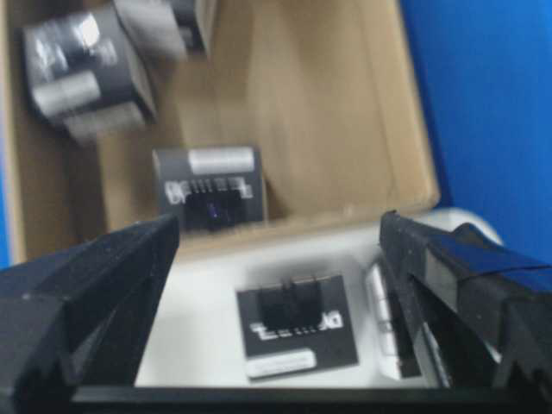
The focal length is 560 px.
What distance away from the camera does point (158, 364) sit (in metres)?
0.323

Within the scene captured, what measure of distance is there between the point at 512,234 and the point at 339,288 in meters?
0.139

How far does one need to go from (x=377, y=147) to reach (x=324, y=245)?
94mm

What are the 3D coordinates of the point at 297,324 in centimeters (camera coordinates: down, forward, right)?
(5.5, 28.1, 1.0)

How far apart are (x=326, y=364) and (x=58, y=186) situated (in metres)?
0.197

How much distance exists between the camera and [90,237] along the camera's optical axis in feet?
1.154

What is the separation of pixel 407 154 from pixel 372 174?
0.043m

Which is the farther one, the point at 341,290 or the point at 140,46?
the point at 140,46

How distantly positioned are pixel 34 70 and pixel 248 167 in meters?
0.134

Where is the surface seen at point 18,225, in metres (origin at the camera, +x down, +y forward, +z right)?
(0.005, 0.283, -0.131)

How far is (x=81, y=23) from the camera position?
1.038 feet

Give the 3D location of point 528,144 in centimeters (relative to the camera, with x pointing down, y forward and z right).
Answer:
(-4.5, 35.9, 16.0)

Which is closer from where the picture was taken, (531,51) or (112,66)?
(112,66)

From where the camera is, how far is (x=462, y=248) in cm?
11.4

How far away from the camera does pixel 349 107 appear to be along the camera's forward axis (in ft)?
1.210

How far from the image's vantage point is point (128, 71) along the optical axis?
31.3 cm

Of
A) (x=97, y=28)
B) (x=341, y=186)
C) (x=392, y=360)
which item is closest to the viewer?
(x=392, y=360)

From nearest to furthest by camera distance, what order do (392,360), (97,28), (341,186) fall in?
(392,360) → (97,28) → (341,186)

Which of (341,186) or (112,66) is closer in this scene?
(112,66)

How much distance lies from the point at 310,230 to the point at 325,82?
0.419 feet

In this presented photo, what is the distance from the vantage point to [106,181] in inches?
14.08

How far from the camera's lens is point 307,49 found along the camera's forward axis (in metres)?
0.377

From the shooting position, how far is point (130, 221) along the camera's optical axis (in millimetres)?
354
